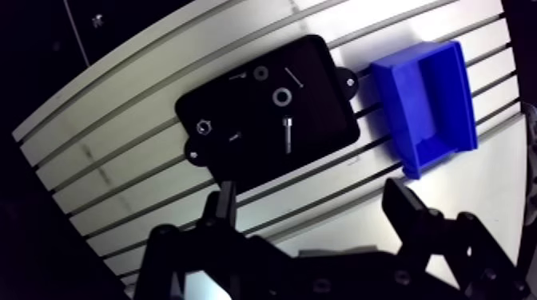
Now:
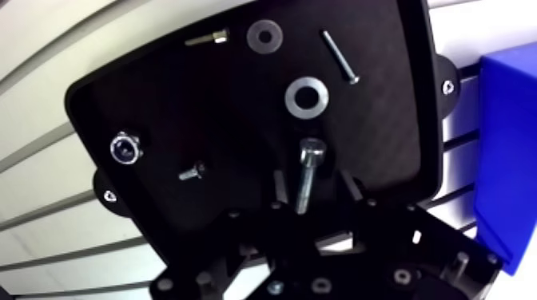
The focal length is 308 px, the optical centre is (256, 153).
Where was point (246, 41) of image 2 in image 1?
[253, 75]
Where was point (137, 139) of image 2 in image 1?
[209, 121]
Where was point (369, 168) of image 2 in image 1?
[319, 127]
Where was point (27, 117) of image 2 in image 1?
[145, 118]
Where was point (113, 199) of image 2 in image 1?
[195, 156]
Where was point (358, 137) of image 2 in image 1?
[309, 112]
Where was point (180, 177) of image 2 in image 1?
[230, 139]
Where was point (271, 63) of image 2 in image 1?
[265, 84]
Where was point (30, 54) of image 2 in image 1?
[149, 86]
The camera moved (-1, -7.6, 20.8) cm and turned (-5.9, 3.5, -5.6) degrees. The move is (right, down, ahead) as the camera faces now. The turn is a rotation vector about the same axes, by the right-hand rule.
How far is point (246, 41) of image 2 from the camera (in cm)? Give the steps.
Match in image 1: (253, 75)
Lens distortion: too large to triangulate
Depth by eye ~ 14.6 cm
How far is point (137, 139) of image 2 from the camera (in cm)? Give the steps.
Match in image 1: (209, 121)
Lens distortion: too large to triangulate
Depth by eye ~ 16.1 cm
